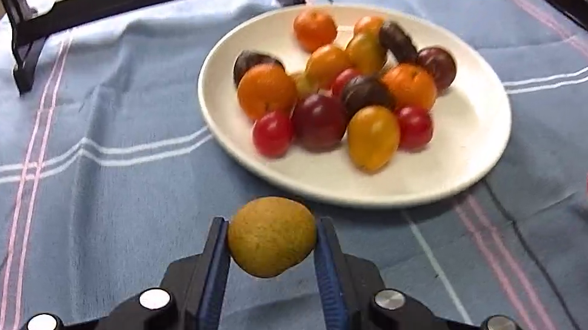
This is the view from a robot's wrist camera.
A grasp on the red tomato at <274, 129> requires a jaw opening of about 1 inch.
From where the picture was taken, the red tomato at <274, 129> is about 10 inches away.
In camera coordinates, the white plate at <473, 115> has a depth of 11 inches.
